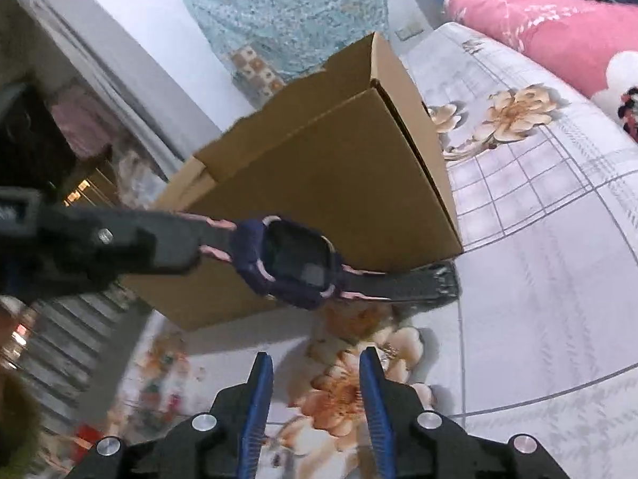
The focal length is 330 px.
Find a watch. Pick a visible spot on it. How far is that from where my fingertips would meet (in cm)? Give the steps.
Where the fingertips would meet: pixel (315, 371), depth ≈ 12.9 cm
Watch: pixel (283, 259), depth ≈ 14.1 cm
Forward = object depth − fingertip depth = 14.1 − 12.9 = 1.2 cm
Right of the fingertips ≈ -1.4 cm
Down from the fingertips ≈ -4.6 cm
Straight-line distance = √(forward² + right² + down²) = √(1.2² + (-1.4)² + (-4.6)²) = 5.0 cm
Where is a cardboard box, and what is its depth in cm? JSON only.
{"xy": [342, 154], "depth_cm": 14.8}
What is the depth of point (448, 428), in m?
0.07
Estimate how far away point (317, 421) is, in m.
0.17
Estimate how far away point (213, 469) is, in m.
0.06
